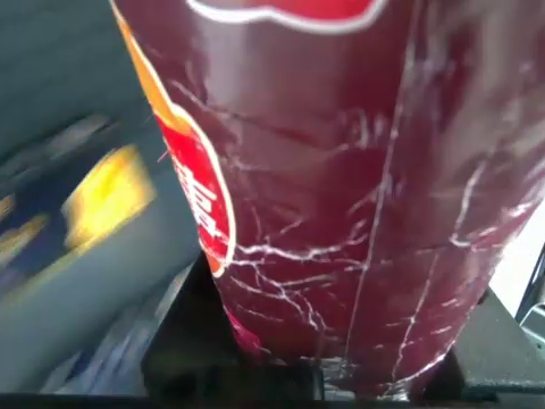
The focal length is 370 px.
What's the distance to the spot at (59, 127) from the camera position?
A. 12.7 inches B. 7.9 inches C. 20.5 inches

A

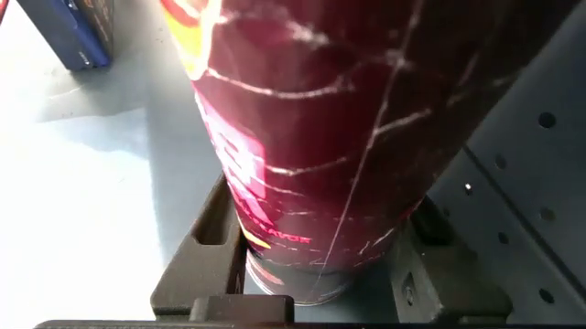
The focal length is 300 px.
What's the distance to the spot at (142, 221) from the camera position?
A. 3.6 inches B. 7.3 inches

B

